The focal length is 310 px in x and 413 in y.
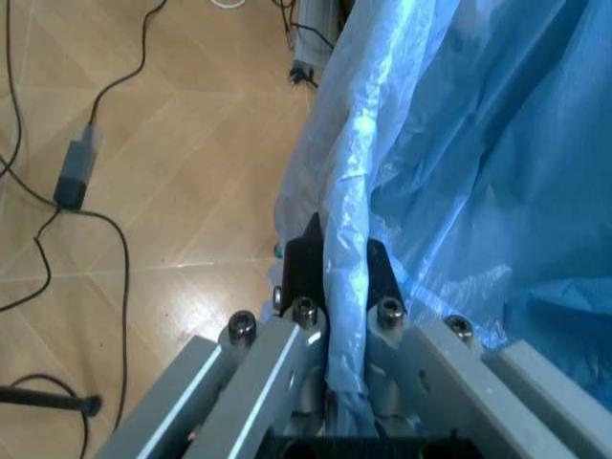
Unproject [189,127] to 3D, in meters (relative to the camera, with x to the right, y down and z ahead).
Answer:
(-0.328, -0.217, 0.881)

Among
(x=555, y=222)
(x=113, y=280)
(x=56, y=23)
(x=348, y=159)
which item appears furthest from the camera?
(x=56, y=23)

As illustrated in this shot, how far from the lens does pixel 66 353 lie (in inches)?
26.97

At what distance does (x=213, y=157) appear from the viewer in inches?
34.34

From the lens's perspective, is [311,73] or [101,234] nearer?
[101,234]

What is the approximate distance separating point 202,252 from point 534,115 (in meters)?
0.744

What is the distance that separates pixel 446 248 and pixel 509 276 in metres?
0.042

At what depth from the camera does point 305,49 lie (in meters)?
0.974

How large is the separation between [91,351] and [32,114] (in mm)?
501

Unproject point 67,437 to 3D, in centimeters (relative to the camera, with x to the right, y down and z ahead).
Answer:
(-50.1, 33.0, 64.7)

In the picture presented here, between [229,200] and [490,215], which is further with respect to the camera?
[229,200]

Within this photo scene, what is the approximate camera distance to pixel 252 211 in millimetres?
855

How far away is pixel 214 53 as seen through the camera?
960mm

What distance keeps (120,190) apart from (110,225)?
0.073 m

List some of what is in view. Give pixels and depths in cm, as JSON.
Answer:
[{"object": "crinkly light-blue bag", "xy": [478, 143], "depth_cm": 19.9}]

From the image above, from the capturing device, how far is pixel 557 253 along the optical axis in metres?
0.190

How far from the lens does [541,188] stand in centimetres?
19.0

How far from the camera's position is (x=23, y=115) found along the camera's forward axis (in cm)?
79.9
